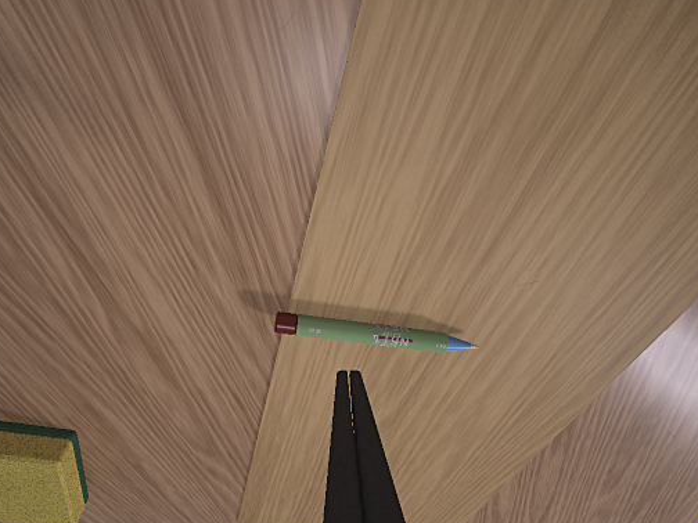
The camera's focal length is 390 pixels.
> how much to nudge the hand left or right for the sponge
Give it in cm. Round it.
From here, 21 cm left.
> Is the marker still farther away than 2 cm along the line the tool tip is pointing?
Yes
> What is the lateral distance, with direction, from the gripper tips to the spot at x=571, y=190 (cm)? Round it.
Estimate: 10 cm right.
> How far ahead of your fingertips is the sponge, counting only the way the gripper faces (cm)? Round it.
Around 3 cm to go.
> What's the depth to the spot at x=335, y=6 (cm)? Round it.
Roughly 13 cm from the viewpoint.
